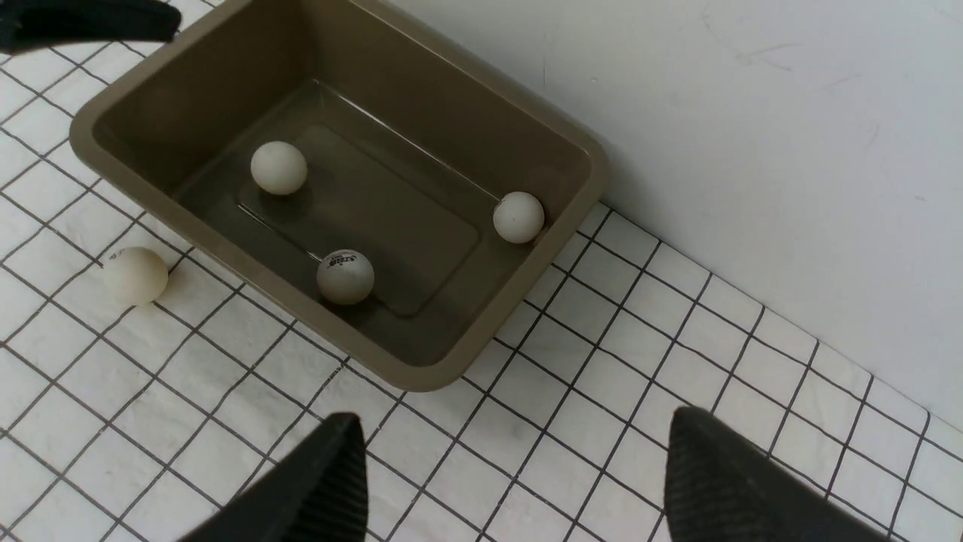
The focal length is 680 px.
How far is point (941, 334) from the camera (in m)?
0.468
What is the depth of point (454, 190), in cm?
56.2
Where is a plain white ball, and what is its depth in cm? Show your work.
Location: (279, 164)
Edge pixels: (279, 141), (279, 195)
Size in pixels = 195 - 141 = 54 px
Real size: about 4.0 cm
Depth = focal length * real size / size in pixels = 680 * 4.0 / 54 = 50.4 cm
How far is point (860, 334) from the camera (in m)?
0.514
